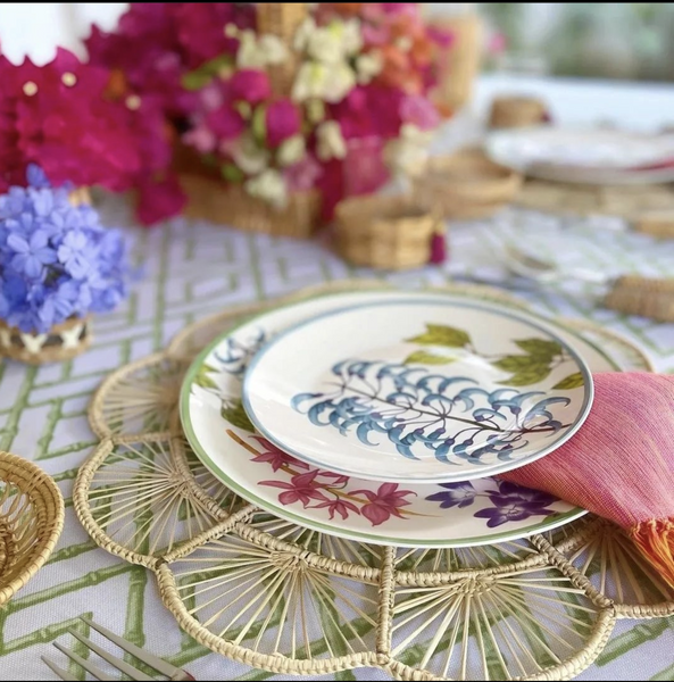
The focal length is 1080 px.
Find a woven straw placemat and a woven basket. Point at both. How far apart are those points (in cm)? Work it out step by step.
Woven straw placemat: pixel (341, 577), depth ~ 62.7 cm
Woven basket: pixel (250, 208), depth ~ 115.4 cm
Offset in the image plane ~ 29.4 cm
Depth offset = 115.4 - 62.7 = 52.7 cm
Distance = sqrt(offset in the image plane**2 + depth offset**2) = sqrt(29.4**2 + 52.7**2) = 60.3 cm
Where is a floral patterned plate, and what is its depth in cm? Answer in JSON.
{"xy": [341, 491], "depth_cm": 65.8}
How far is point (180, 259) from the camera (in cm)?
107.4
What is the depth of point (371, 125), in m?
1.080
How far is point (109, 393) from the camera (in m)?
0.801
